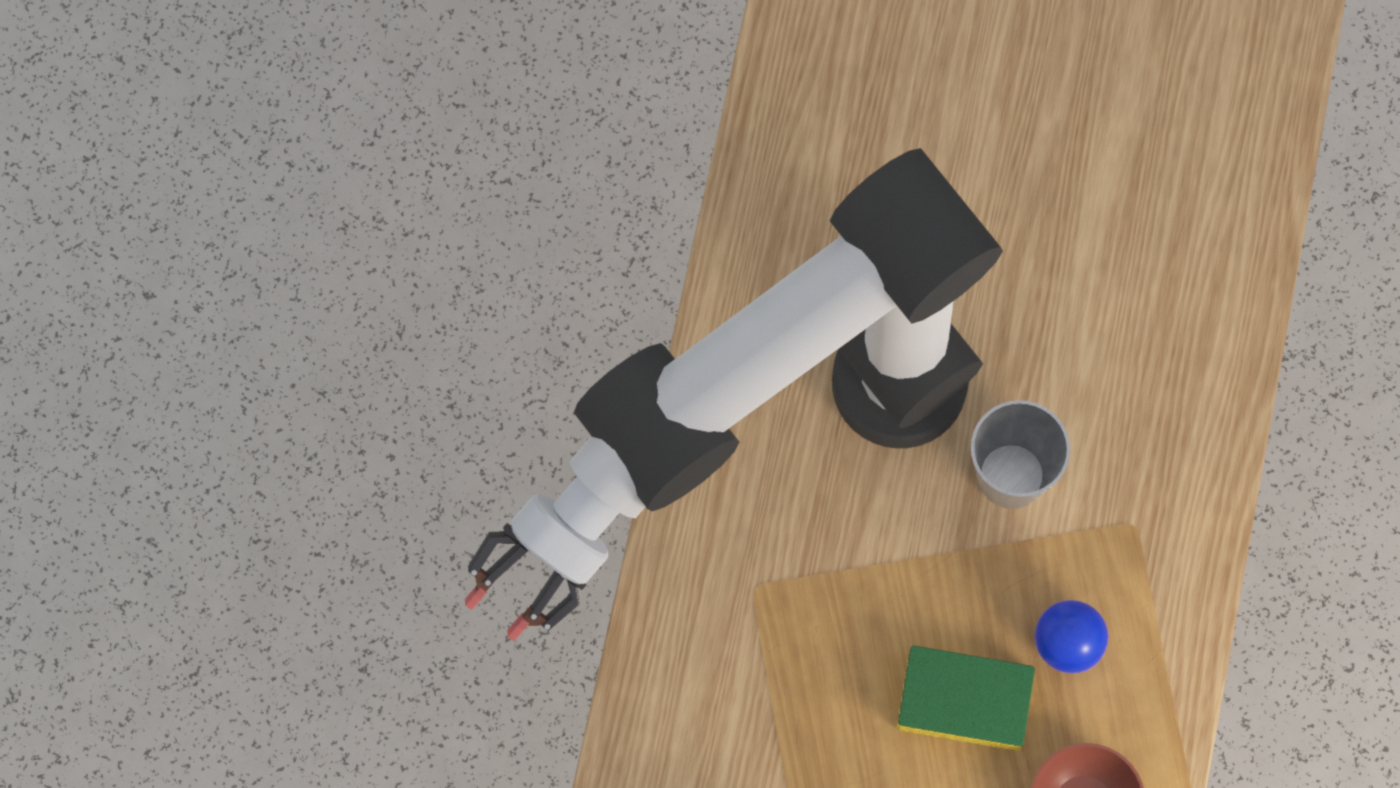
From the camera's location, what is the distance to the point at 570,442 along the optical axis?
409.2cm

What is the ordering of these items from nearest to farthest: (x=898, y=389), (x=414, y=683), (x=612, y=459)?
1. (x=612, y=459)
2. (x=898, y=389)
3. (x=414, y=683)

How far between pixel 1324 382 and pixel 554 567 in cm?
129.7

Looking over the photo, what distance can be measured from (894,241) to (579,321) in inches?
48.01

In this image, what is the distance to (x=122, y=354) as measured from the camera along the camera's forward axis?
4.12 m

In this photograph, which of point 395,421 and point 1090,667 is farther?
point 395,421

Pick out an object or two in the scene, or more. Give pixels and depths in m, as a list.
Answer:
- ball (1071, 636): 3.327 m
- cup (1019, 452): 3.436 m

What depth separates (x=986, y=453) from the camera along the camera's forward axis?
3424mm

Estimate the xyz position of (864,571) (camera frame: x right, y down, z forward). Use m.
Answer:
(0.152, 0.164, 3.411)

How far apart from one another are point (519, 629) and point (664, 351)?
27.2 cm

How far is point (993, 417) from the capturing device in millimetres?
3356

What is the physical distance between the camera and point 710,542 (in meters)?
3.42

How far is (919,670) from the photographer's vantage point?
3.36m

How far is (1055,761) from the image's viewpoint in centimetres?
333.8

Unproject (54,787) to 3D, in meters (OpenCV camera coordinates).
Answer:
(-0.698, 0.426, 3.994)

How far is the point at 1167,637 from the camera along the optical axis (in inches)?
133.65

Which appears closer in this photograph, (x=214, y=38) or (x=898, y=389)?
(x=898, y=389)

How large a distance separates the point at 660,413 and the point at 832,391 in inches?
16.36
